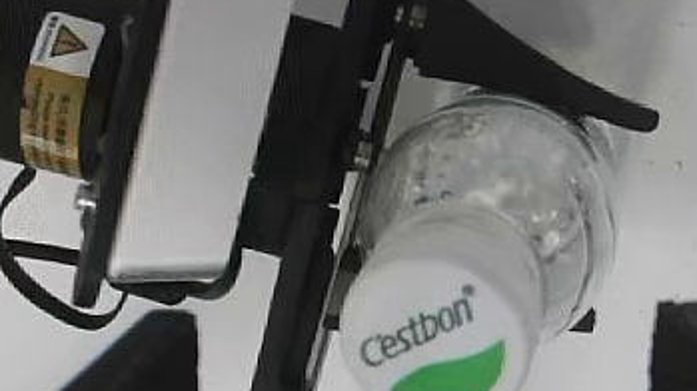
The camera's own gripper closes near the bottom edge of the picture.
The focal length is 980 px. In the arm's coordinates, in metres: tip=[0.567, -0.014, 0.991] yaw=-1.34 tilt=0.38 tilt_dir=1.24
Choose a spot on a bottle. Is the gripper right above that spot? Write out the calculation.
Bottle: pixel (486, 218)
Where the gripper would land: (486, 297)
Offset right in the image: about -0.004 m
Offset up in the image: about 0.008 m
Image right, in the arm's axes = (cos(yaw), sin(yaw)) = (cos(-1.34), sin(-1.34)) = (0.229, -0.973)
Image up, in the arm's axes = (-sin(yaw), cos(yaw)) = (0.973, 0.229)
Move = offset right * image right + offset up * image up = -0.004 * (0.229, -0.973) + 0.008 * (0.973, 0.229) = (0.007, 0.006) m
Target = tip + move = (0.567, -0.014) + (0.007, 0.006) = (0.574, -0.008) m
Length of the move = sqrt(0.007^2 + 0.006^2) = 0.009 m
Lined up (within 0.02 m)? 0.009 < 0.02, so yes
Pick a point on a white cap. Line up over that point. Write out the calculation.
White cap: pixel (442, 310)
Where the gripper would land: (486, 297)
Offset right in the image: about -0.007 m
Offset up in the image: about -0.002 m
Image right, in the arm's axes = (cos(yaw), sin(yaw)) = (cos(-1.34), sin(-1.34)) = (0.229, -0.973)
Image up, in the arm's axes = (-sin(yaw), cos(yaw)) = (0.973, 0.229)
Move = offset right * image right + offset up * image up = -0.007 * (0.229, -0.973) + (-0.002) * (0.973, 0.229) = (-0.004, 0.006) m
Target = tip + move = (0.567, -0.014) + (-0.004, 0.006) = (0.563, -0.008) m
Length of the move = sqrt((-0.004)^2 + 0.006^2) = 0.007 m
Lined up before moving (within 0.02 m)? 0.007 < 0.02, so yes
